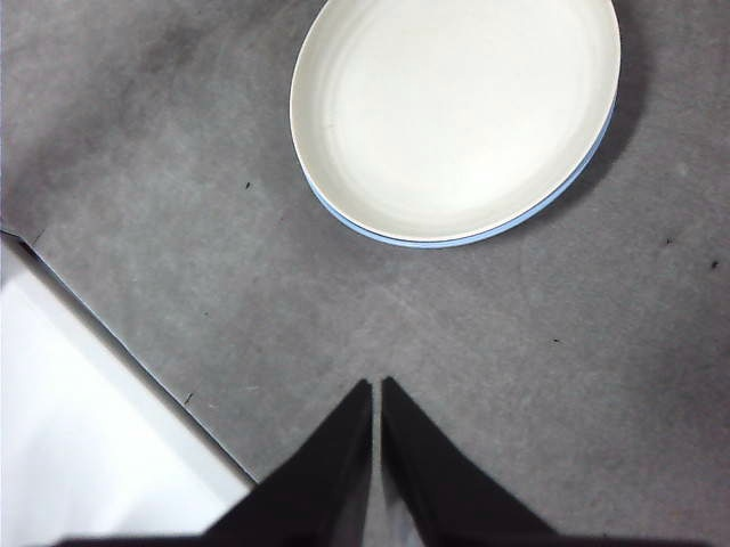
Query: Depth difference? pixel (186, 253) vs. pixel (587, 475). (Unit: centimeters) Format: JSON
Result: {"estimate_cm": 12.7}
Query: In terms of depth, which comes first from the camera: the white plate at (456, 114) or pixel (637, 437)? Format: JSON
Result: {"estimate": "pixel (637, 437)"}
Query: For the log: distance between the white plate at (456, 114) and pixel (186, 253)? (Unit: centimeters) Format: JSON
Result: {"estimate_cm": 22.2}
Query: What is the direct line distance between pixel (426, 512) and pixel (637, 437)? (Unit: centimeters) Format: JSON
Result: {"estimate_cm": 23.1}
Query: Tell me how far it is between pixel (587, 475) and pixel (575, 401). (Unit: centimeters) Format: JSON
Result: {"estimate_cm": 3.7}
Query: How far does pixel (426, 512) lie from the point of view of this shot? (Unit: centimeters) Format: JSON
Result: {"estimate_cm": 7.1}
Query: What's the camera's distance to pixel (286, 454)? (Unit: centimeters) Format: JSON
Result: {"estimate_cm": 32.3}
